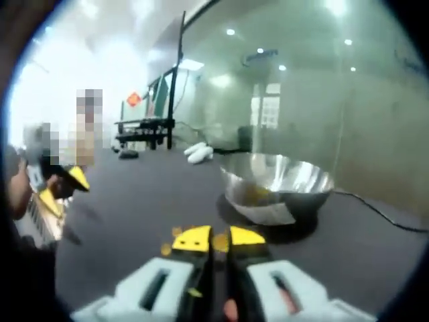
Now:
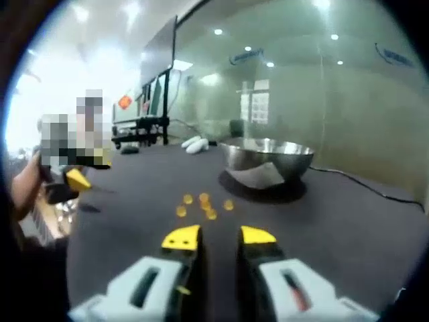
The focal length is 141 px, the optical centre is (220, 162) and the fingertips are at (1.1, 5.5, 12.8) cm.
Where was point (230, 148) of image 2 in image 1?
[229, 177]
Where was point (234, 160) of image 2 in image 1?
[234, 192]
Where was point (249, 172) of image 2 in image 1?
[251, 208]
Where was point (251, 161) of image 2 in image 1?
[254, 194]
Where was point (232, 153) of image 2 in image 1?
[232, 184]
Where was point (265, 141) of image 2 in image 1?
[276, 159]
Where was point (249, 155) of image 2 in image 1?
[250, 190]
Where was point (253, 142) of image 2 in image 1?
[262, 160]
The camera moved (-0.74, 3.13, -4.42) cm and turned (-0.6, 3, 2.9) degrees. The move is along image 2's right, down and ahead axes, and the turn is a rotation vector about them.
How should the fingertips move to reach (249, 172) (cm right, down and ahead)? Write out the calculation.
In image 1: (251, 208)
Lens distortion: too large to triangulate
Depth by eye: about 21.4 cm
Right of the camera = (x - centre x) * depth / focal length = (249 - 220) * 21.4 / 141 = 4.4 cm
Down from the camera = (y - centre y) * depth / focal length = (172 - 162) * 21.4 / 141 = 1.5 cm
From the fingertips = (right, down, depth) - fingertips = (4.4, 1.5, 21.4) - (1.1, 5.5, 12.8) = (3.3, -4.0, 8.6) cm
Between the fingers? no
